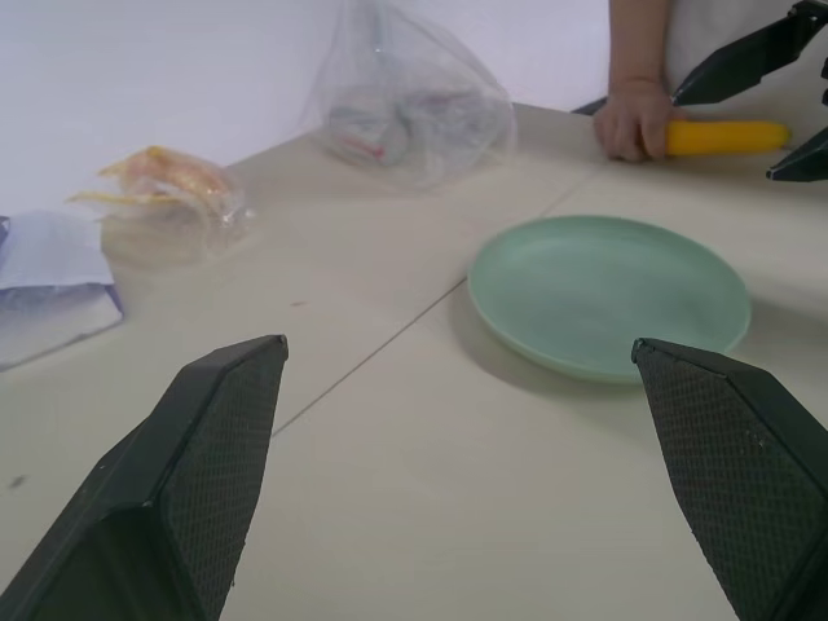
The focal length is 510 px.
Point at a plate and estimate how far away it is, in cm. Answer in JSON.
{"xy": [567, 290], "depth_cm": 39.0}
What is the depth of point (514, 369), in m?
0.331
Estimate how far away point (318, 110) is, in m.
0.669
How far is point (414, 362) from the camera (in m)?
0.344
